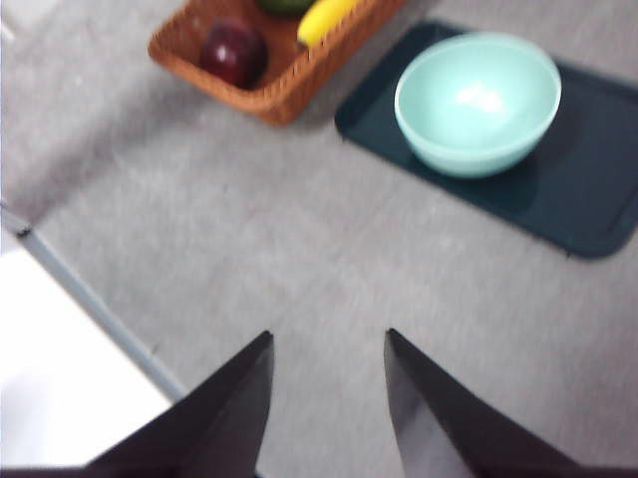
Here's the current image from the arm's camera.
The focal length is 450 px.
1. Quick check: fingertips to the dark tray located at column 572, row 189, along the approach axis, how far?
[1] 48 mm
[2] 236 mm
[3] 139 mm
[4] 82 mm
2
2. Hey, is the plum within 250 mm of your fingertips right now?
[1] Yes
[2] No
2
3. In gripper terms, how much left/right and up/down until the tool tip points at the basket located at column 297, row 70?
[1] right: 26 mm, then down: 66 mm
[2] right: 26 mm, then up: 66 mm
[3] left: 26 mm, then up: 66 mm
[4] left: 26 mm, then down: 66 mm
3
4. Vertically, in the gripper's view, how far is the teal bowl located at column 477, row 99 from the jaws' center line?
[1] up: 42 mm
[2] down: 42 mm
1
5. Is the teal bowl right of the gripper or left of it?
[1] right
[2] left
1
